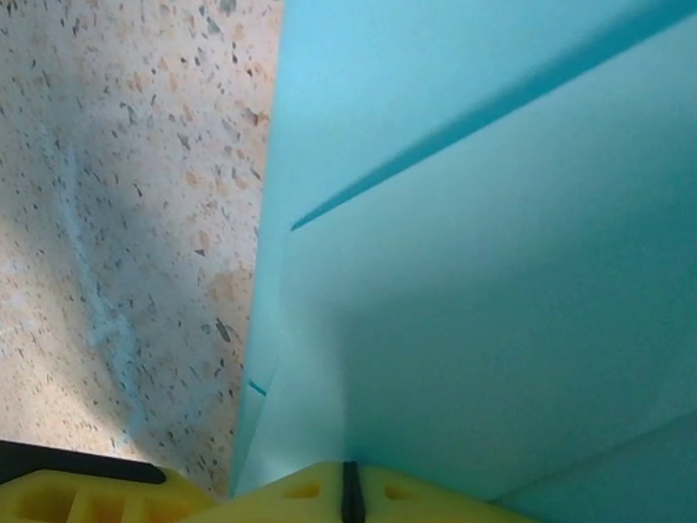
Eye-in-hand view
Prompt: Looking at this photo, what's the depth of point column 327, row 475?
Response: 81 mm

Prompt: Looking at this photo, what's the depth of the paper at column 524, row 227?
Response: 58 mm

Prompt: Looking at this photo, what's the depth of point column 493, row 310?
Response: 64 mm

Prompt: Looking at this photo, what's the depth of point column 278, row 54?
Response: 75 mm

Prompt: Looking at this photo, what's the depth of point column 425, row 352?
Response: 73 mm

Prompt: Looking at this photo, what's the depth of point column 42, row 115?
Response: 132 mm

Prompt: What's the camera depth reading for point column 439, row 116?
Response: 62 mm

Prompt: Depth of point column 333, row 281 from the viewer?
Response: 80 mm

